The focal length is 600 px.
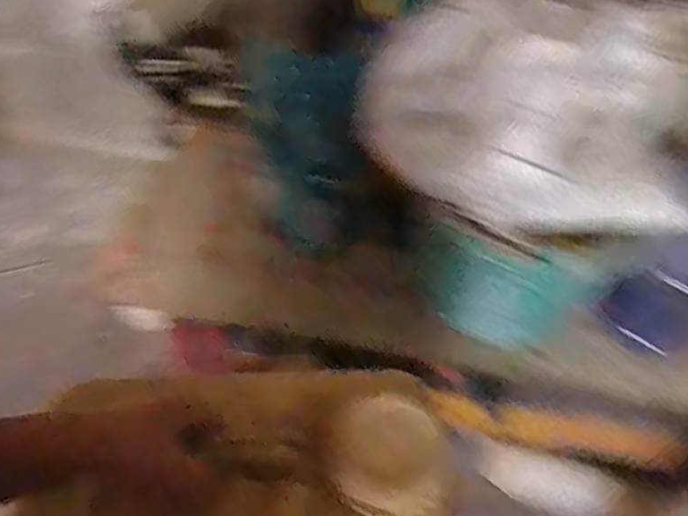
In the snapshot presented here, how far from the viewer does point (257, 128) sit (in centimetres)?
103.6

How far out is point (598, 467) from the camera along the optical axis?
125.9 centimetres

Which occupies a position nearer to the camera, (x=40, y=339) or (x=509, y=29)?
(x=509, y=29)

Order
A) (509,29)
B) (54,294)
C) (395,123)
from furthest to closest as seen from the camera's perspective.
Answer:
1. (54,294)
2. (395,123)
3. (509,29)

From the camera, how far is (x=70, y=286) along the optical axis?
1.49 metres

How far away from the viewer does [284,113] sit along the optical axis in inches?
40.24

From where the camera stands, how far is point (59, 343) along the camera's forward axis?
5.130ft

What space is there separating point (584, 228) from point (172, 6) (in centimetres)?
91.9

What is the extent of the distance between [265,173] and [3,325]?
0.89 metres

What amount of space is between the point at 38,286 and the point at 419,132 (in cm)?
115.3

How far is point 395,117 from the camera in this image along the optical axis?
822mm

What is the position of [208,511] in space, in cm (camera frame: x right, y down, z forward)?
(-10.1, 18.8, 44.5)

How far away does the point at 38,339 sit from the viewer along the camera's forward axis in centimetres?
152.9

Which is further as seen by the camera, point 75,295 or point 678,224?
point 75,295

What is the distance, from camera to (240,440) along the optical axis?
17.65 inches

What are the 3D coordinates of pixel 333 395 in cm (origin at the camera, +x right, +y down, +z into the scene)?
(-0.9, 10.7, 47.2)

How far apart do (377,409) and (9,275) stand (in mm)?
1361

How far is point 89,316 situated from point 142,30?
0.78 metres

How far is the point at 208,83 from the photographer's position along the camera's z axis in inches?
47.92

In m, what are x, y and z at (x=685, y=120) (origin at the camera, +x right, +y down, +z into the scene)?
(0.489, -0.199, 0.898)

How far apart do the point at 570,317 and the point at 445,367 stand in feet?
0.76

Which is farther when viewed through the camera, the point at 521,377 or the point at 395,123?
the point at 521,377

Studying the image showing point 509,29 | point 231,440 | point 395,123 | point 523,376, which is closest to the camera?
point 231,440
